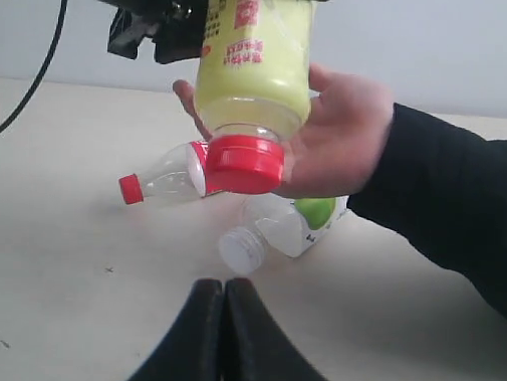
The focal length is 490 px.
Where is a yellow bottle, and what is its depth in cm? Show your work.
Location: (252, 86)
Endpoints: (196, 83), (308, 95)
Apparent size = sqrt((308 - 196)^2 + (95 - 83)^2) = 113 px
Physical size ≈ 5.4 cm
Depth = focal length * physical size / apparent size = 490 * 5.4 / 113 = 23.4 cm
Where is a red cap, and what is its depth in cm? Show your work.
Location: (245, 164)
Endpoints: (207, 160), (282, 168)
Apparent size = sqrt((282 - 207)^2 + (168 - 160)^2) = 75 px
Physical size ≈ 3.6 cm
Depth = focal length * physical size / apparent size = 490 * 3.6 / 75 = 23.5 cm
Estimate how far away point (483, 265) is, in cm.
30.2
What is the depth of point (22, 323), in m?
0.437
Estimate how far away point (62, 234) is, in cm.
53.5
